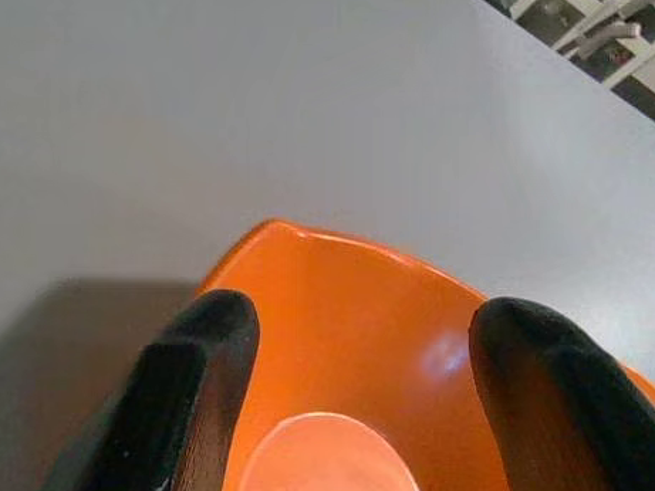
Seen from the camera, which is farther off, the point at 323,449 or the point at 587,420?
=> The point at 323,449.
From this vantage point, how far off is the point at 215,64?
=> 0.294 m.
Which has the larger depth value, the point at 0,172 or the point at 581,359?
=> The point at 0,172.
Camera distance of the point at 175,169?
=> 0.240 m.
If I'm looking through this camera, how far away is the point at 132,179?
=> 0.223 m.
